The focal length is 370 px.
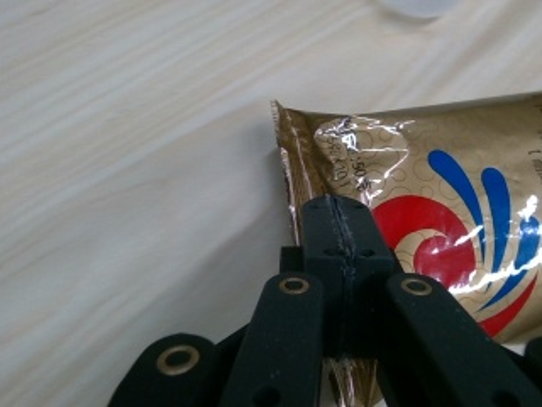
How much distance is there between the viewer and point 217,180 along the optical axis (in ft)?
0.436

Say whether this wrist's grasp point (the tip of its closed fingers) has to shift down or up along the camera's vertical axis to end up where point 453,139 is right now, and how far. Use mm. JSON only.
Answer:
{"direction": "up", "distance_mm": 27}

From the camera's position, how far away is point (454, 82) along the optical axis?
6.03 inches

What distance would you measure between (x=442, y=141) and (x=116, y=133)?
0.112 metres

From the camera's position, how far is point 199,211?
12.9 centimetres

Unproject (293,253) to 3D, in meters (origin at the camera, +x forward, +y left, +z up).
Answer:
(0.089, -0.006, -0.012)

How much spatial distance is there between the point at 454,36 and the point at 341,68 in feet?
0.195

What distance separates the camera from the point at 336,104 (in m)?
0.147

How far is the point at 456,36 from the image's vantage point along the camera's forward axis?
6.39 inches

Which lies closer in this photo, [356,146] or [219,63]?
[356,146]

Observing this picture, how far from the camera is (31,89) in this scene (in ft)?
0.469

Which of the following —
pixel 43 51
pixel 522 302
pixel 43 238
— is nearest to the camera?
pixel 522 302

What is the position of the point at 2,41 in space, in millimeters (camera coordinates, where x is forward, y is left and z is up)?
(150, 103, 62)

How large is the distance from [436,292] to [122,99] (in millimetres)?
128

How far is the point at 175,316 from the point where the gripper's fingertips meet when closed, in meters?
0.056

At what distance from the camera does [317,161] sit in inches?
4.11

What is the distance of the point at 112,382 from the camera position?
110mm

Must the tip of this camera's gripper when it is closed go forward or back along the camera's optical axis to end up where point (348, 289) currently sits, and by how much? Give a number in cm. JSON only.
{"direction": "back", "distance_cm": 3.6}

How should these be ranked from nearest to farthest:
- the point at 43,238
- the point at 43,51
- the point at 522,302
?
the point at 522,302
the point at 43,238
the point at 43,51

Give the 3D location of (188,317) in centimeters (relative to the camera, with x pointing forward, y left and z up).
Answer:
(11.7, 2.5, -3.6)

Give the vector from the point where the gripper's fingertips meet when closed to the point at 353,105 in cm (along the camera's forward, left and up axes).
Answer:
(3.4, -1.5, 4.7)

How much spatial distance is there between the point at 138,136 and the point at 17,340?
0.242 ft

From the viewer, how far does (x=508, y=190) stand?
0.105 m

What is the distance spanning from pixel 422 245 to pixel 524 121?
6.3 centimetres

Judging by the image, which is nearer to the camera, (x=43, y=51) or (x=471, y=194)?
(x=471, y=194)

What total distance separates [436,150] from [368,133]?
0.068ft

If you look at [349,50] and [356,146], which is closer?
[356,146]
